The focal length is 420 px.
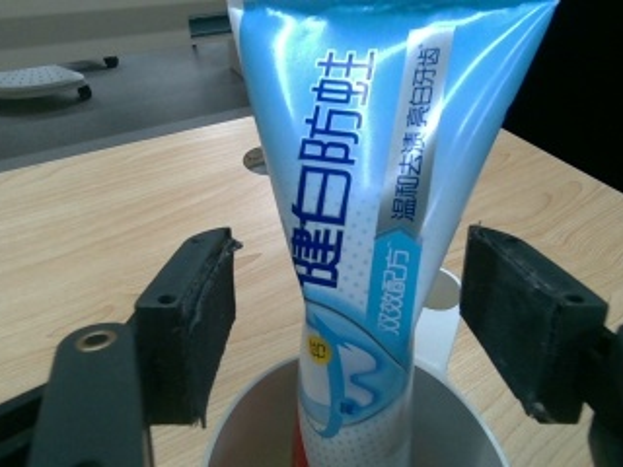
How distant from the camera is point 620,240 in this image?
1.063 feet

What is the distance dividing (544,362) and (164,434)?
18.2 centimetres

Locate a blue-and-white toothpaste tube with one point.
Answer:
(361, 176)

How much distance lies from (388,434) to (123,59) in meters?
2.444

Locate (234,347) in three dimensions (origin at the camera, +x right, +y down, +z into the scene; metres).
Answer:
(-0.043, 0.064, 0.235)

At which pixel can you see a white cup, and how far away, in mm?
(256, 427), 120 mm

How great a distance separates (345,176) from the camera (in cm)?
7.2

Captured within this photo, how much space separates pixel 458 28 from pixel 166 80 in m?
2.112

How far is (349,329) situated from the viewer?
2.81 inches

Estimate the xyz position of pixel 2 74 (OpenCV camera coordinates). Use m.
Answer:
(-1.240, -0.637, 1.666)

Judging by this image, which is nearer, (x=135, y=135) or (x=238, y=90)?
(x=135, y=135)

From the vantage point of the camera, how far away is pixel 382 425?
0.077 metres

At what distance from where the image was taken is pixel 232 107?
178.3 cm

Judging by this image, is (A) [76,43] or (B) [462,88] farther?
(A) [76,43]

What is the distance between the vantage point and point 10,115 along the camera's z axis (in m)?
1.641

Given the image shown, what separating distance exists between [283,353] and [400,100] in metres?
0.187

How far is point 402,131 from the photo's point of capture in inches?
2.81

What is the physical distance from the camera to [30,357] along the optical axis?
0.732 feet

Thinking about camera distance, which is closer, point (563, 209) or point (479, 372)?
point (479, 372)
